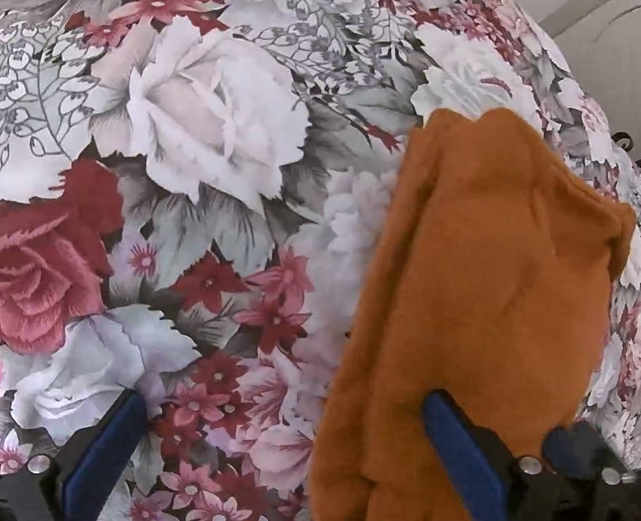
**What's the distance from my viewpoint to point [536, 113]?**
17.5 centimetres.

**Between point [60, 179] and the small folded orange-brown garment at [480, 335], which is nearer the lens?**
Point [60, 179].

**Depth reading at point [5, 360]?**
7.6 centimetres.

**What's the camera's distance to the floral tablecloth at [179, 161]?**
10.4 centimetres.

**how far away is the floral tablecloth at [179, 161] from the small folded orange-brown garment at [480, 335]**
12.6 centimetres.

